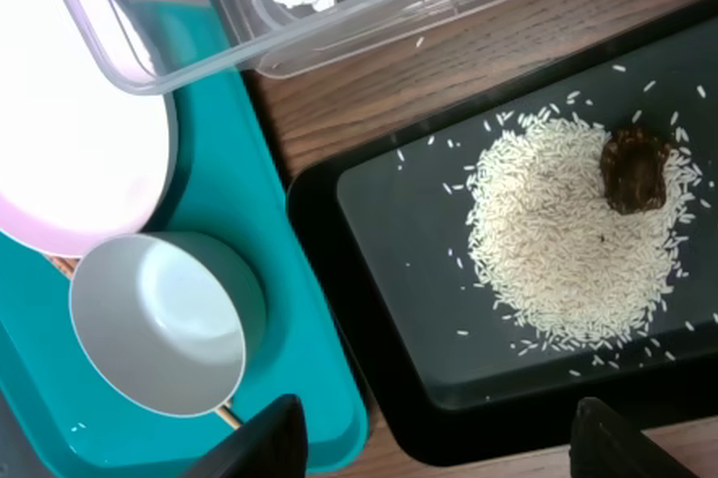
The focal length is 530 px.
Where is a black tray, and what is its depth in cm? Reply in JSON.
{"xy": [478, 402], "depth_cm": 32.9}
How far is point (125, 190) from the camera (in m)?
0.335
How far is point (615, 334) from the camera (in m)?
0.294
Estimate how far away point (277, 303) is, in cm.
34.3
